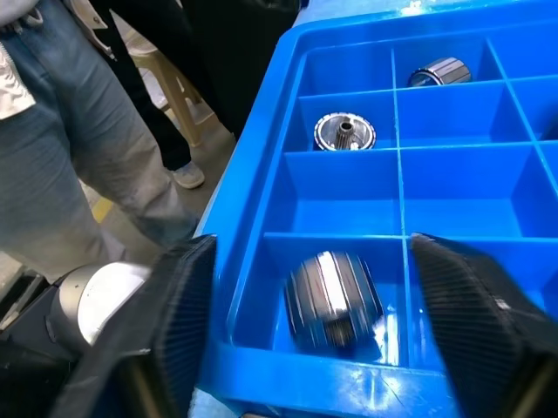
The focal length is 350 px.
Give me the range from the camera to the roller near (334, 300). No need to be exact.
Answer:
12cm
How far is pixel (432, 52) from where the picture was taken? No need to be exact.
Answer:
21cm
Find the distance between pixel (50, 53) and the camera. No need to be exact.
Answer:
56cm
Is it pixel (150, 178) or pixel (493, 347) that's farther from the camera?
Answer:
Pixel (150, 178)
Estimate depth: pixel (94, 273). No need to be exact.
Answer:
33cm
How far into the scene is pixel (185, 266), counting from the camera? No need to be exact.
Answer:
8cm
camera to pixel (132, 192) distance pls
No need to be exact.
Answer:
87cm
